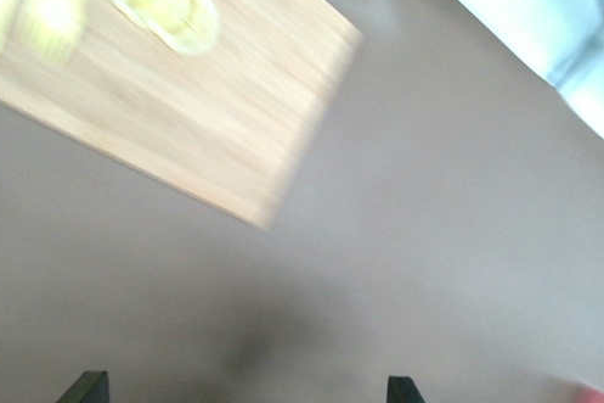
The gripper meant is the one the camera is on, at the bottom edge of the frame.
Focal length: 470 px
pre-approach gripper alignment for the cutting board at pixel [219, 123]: 0.049m to the left, then 0.134m up
